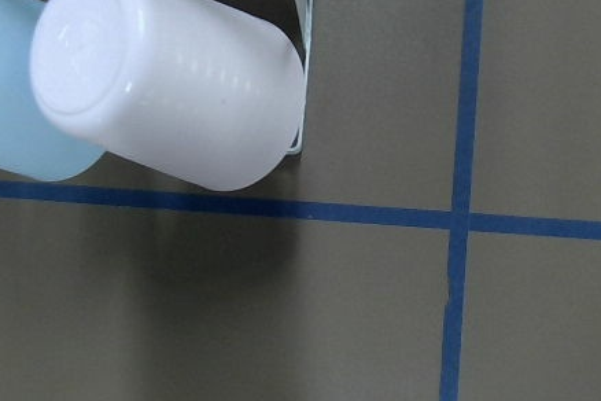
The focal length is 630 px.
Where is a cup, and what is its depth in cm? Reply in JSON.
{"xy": [150, 70], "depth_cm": 20.0}
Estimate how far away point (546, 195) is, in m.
0.345
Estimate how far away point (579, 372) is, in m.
0.340
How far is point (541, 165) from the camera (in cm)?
34.6
